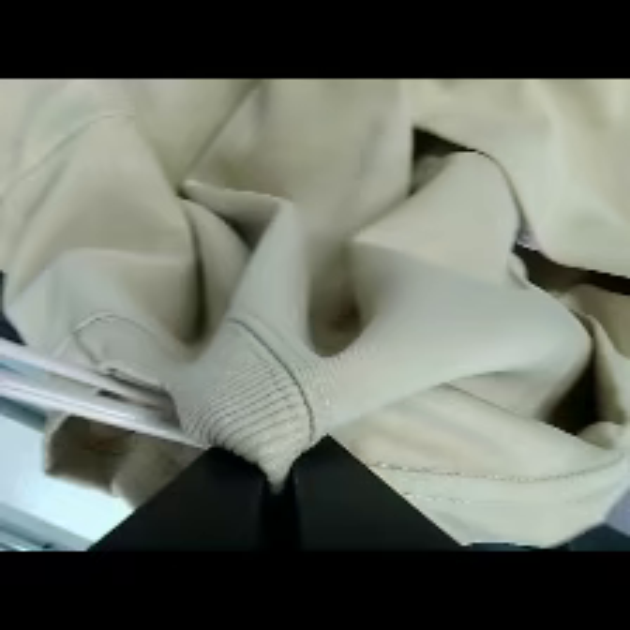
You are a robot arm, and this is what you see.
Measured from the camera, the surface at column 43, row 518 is 0.47 meters away.
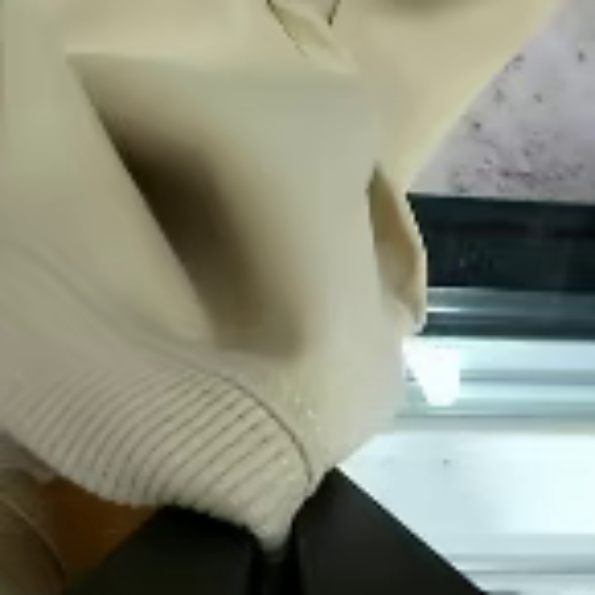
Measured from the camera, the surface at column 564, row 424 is 0.44 meters away.
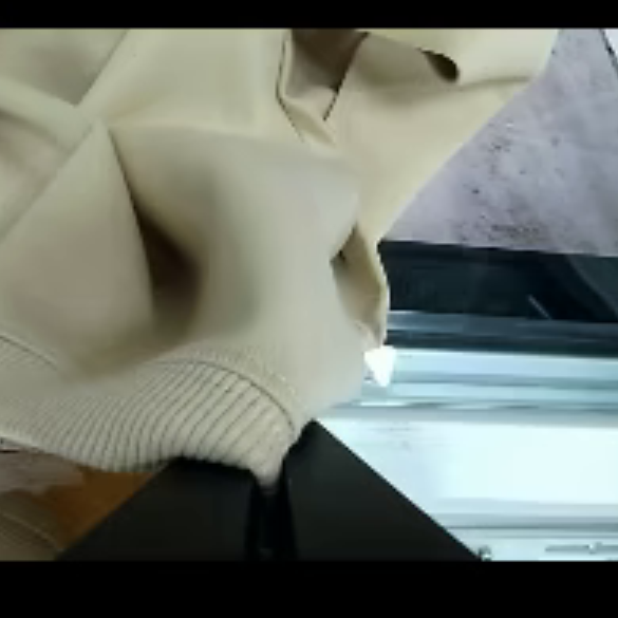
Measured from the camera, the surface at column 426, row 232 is 0.39 meters away.
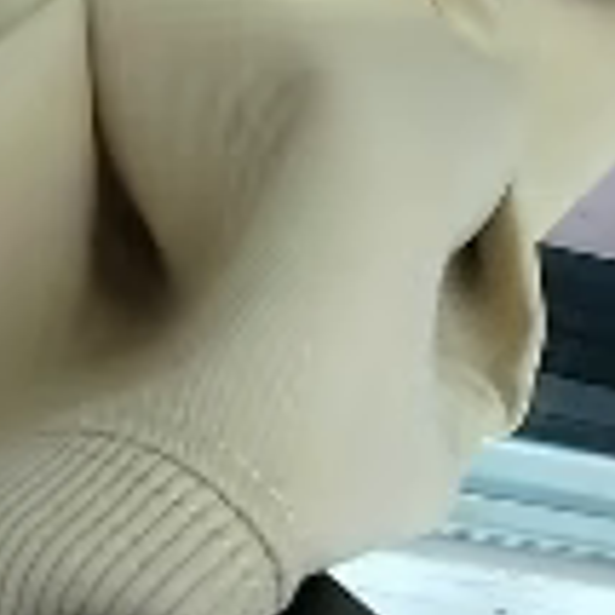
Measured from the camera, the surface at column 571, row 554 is 0.44 meters away.
